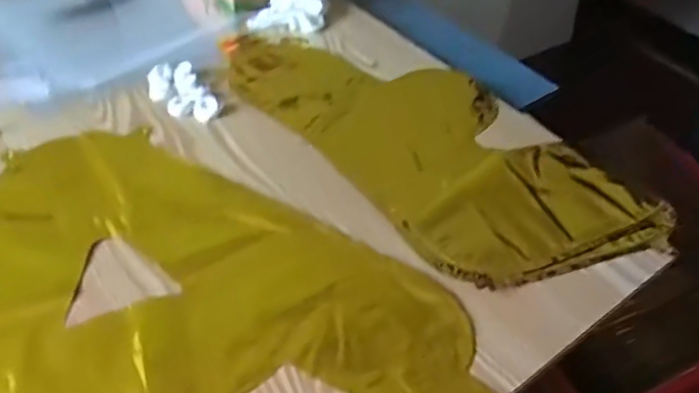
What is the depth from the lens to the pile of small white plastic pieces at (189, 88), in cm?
57.6
